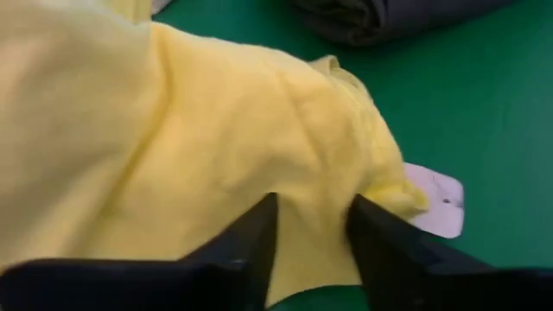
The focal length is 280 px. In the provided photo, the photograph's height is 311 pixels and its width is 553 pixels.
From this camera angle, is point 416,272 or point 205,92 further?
point 205,92

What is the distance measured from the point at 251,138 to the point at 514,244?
0.398 ft

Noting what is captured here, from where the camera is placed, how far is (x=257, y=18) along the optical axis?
9.46 inches

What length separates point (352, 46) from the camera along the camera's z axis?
0.199 metres

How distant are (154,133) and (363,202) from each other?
0.267 ft

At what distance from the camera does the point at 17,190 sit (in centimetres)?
8.7

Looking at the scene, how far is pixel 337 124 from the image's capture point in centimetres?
10.4

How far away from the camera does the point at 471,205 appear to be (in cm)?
13.1

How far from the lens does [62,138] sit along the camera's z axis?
9.2 cm

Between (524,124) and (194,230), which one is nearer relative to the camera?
(194,230)

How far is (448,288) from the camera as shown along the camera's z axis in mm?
51

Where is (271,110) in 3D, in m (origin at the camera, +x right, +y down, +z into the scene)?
(-0.003, -0.018, 0.103)

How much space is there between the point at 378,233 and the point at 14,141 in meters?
0.112

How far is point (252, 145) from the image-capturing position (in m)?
0.103

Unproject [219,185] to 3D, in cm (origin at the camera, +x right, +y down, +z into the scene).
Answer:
(-2.2, 1.0, 10.3)

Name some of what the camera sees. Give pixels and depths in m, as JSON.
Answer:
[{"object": "white tag", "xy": [436, 199], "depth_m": 0.132}]

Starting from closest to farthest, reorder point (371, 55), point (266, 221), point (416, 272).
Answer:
point (416, 272) < point (266, 221) < point (371, 55)
